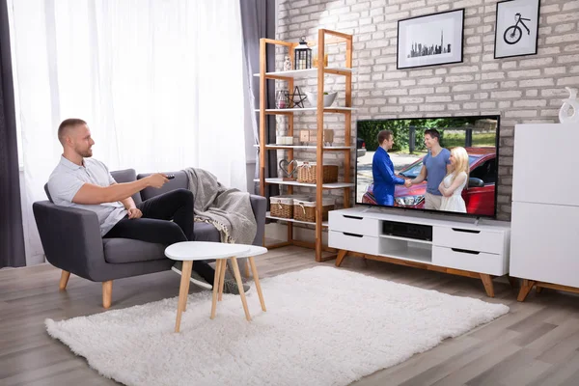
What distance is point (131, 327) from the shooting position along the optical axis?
2850 mm

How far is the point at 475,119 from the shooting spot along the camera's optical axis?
3.77 metres

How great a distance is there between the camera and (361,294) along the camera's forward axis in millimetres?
3490

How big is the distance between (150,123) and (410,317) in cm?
281

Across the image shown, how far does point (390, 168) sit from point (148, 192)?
1.86 metres

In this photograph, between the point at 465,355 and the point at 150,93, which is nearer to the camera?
the point at 465,355

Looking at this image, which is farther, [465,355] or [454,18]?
[454,18]

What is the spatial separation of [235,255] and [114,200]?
35.8 inches

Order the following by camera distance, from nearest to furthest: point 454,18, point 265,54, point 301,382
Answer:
point 301,382, point 454,18, point 265,54

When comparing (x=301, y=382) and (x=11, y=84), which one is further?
(x=11, y=84)

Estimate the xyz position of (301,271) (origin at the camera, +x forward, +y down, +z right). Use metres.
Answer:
(4.13, 0.59, 0.09)

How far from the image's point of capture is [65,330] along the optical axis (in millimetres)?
2799

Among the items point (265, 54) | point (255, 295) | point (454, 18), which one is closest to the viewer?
point (255, 295)

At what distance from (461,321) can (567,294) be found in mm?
1085

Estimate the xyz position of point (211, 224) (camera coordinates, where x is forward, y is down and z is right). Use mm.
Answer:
(3867, 221, -546)

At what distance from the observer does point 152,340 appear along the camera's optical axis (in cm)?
267

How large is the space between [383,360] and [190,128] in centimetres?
318

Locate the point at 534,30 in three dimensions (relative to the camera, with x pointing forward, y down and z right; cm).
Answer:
(371, -110, 165)

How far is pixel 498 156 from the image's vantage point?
3709mm

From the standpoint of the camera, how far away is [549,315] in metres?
3.18

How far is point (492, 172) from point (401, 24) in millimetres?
1500

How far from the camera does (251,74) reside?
5.30 metres

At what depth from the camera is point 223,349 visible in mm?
2549
